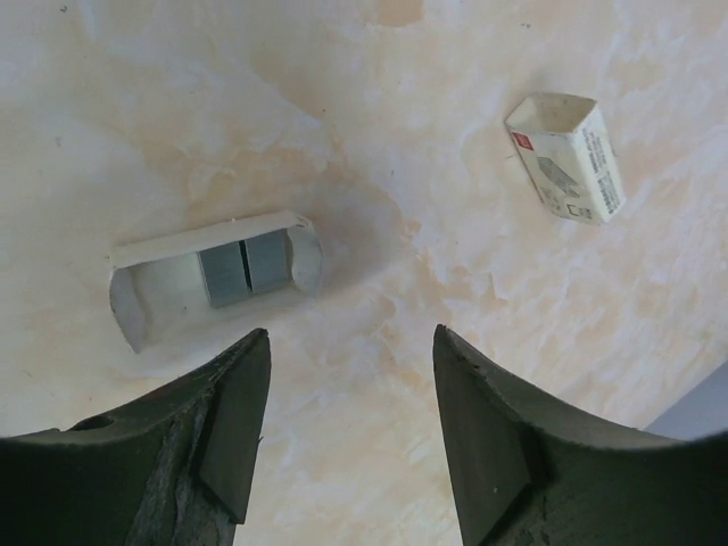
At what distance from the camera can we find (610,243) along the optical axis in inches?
9.98

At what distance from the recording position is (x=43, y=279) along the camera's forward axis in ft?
0.395

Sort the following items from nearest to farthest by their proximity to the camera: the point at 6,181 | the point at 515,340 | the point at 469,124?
the point at 6,181, the point at 469,124, the point at 515,340

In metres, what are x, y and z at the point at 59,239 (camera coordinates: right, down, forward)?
(-0.082, -0.010, 0.118)

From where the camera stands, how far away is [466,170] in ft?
0.580

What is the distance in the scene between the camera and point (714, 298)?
1.231 ft

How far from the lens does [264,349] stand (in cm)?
13.6

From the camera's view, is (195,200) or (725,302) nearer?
(195,200)

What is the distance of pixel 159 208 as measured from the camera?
127 mm

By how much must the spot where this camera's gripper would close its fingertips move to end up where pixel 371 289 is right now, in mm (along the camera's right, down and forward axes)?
(7, -15, 31)

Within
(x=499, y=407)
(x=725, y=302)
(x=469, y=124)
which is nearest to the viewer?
(x=499, y=407)

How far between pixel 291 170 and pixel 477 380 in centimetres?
8.6

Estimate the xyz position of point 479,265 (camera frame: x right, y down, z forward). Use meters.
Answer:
(0.053, -0.005, 0.206)

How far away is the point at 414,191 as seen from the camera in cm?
16.9

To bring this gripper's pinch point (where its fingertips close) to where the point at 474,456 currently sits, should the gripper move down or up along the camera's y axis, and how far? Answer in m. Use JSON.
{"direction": "down", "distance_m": 0.019}

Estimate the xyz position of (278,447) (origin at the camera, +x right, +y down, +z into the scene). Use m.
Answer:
(-0.038, 0.075, 0.196)

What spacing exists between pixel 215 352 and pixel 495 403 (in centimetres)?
10.6

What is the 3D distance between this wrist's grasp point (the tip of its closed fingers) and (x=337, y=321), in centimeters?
3.1

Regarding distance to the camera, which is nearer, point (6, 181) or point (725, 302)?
point (6, 181)

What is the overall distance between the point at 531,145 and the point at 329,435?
154 mm

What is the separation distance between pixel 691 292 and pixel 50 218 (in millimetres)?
409

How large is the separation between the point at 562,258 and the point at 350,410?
5.36 inches

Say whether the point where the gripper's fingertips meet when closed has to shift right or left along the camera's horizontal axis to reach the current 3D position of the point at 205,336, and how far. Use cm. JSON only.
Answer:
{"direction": "left", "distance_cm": 5.1}

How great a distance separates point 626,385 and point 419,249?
0.284 meters

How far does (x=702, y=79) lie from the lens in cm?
22.6

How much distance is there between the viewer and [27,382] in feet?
0.429

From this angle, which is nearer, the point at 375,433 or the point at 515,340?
the point at 375,433
